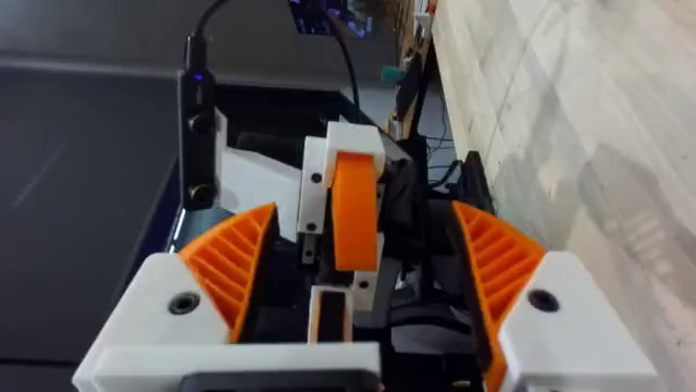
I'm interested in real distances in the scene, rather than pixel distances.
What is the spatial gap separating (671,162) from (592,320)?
0.465 feet

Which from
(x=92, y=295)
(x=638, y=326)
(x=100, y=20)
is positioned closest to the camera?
(x=638, y=326)

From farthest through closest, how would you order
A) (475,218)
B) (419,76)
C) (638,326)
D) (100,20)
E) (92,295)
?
(100,20)
(92,295)
(419,76)
(638,326)
(475,218)

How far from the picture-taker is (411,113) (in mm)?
1466

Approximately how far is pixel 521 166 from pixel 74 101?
3279mm

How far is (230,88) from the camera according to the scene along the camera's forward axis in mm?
3076

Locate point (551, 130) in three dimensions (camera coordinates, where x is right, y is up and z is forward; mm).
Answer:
(156, 47, 312)

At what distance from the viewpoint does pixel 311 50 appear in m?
2.748

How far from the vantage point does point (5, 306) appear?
2.267 m

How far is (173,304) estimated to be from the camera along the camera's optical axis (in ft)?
0.378

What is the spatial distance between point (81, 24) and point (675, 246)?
333.0 cm

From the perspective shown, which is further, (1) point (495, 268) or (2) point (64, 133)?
(2) point (64, 133)

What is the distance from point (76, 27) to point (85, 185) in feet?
3.491

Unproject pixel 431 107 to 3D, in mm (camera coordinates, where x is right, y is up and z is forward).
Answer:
(457, 484, 2316)

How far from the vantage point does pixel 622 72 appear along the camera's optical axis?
0.773ft

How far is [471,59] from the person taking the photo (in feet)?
1.730

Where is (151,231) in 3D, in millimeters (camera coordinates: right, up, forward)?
(-1294, -264, 2560)

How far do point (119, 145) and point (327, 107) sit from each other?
147.9 centimetres

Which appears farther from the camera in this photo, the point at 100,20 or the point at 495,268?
the point at 100,20

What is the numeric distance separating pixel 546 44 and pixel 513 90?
0.064 metres

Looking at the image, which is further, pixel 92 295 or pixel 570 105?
pixel 92 295

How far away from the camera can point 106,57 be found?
9.125ft

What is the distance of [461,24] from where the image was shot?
0.584 meters
